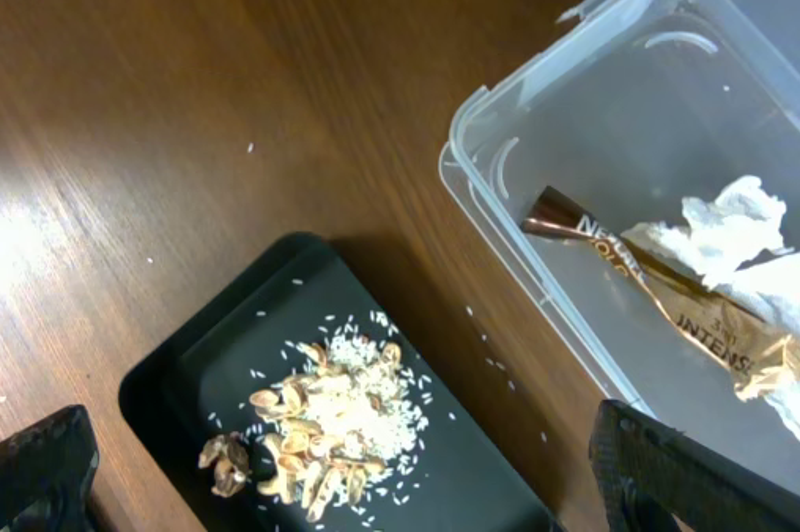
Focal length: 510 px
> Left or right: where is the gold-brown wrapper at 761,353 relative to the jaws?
right
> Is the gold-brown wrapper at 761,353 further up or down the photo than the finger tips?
up
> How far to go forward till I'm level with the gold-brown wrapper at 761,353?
~0.150 m
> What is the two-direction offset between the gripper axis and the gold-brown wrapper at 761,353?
right: 0.223 m / down: 0.098 m
